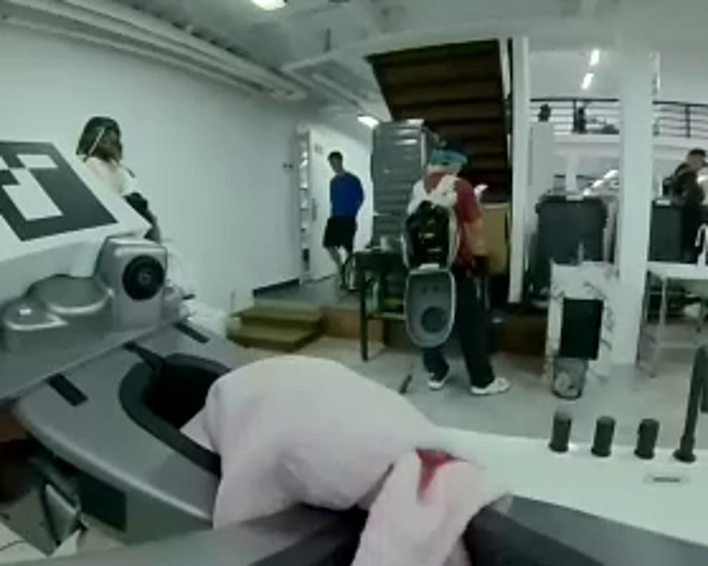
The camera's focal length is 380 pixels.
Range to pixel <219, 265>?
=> 151.7 inches, roughly.
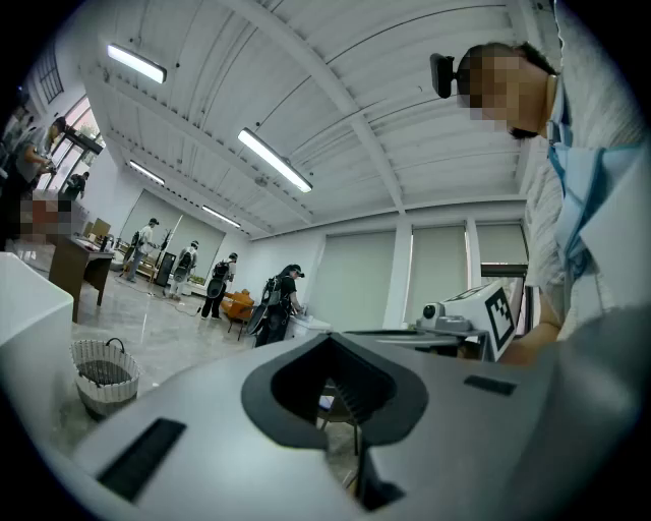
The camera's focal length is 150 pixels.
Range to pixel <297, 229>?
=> 153.6 inches, roughly.
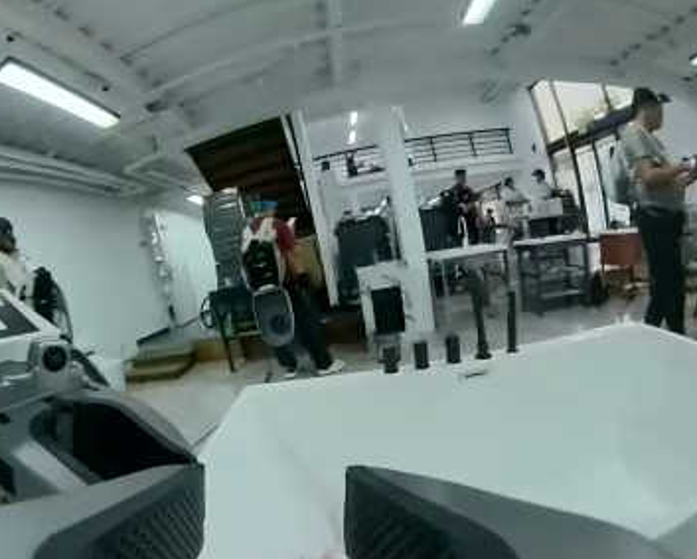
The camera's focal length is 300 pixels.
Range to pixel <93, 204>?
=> 115.7 inches, roughly.
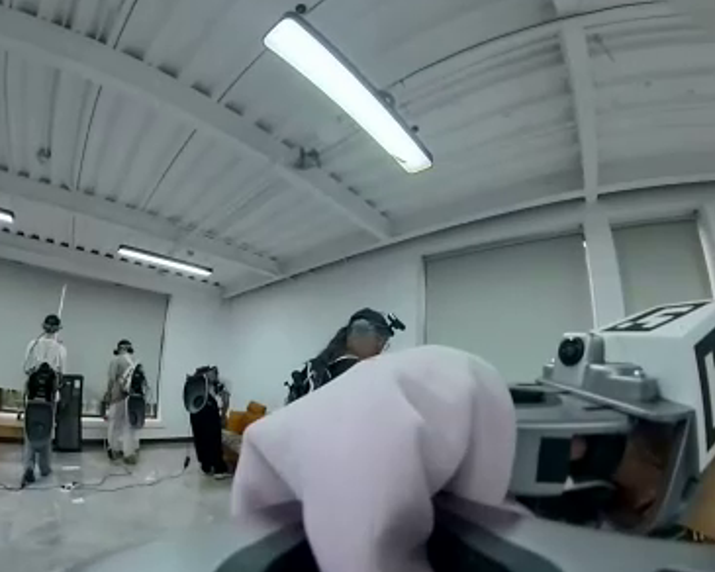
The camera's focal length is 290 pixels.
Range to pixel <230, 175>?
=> 101.7 inches, roughly.
